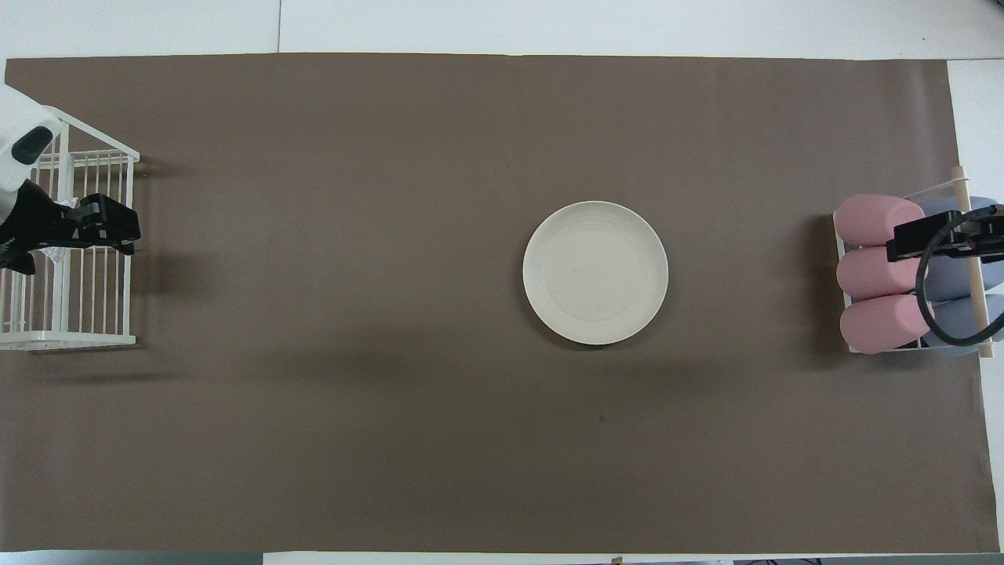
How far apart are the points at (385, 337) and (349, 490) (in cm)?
23.7
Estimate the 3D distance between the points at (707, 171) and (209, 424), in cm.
88.5
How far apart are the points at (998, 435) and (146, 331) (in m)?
1.333
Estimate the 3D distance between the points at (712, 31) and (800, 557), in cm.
85.1
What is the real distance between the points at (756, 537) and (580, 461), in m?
0.287
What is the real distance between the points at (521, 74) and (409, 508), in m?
0.711
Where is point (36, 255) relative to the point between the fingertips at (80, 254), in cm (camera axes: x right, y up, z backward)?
-18.0, 0.7, -15.6
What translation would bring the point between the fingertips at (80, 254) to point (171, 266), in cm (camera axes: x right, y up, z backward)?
-9.5, -0.3, -30.6
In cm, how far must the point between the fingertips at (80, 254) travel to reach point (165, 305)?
32.1
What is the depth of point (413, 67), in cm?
89.1
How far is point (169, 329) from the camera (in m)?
0.847
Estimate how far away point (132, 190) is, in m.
0.868
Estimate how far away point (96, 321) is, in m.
0.842
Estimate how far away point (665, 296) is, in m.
0.842
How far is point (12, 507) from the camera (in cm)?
81.0
